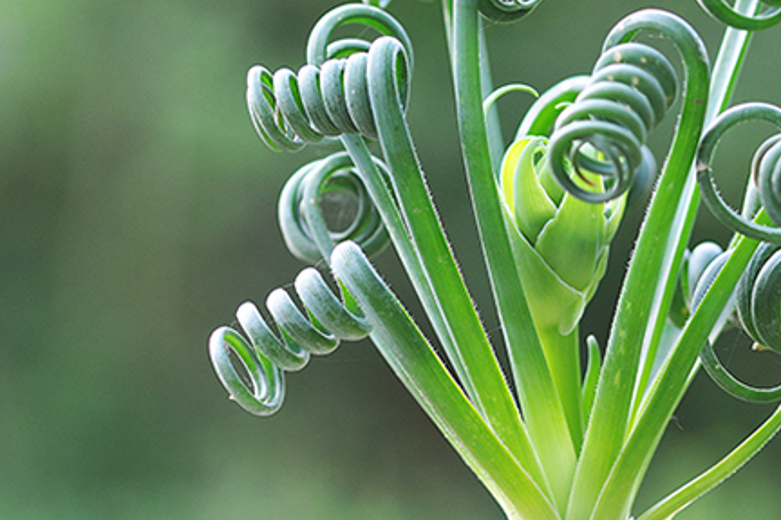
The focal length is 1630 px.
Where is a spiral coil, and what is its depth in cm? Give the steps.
Pixel: (324, 96)
Opposite edges: (254, 121), (409, 65)
Apparent span = √((409 − 254)² + (121 − 65)²) = 165 px
Physical span ≈ 3.0 cm
Distance = focal length × physical span ÷ apparent span = 1630 × 3.0 ÷ 165 = 29.6 cm
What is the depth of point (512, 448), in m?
0.315
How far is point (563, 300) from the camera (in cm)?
32.1
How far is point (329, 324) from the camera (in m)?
0.297
